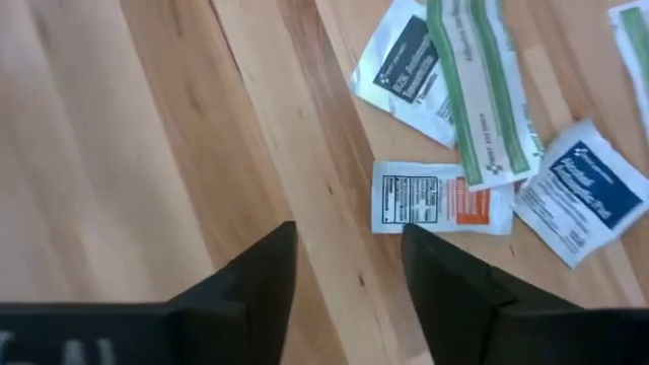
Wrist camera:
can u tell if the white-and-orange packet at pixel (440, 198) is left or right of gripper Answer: That's right.
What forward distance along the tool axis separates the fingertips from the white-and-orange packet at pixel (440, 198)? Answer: Approximately 4.5 cm.
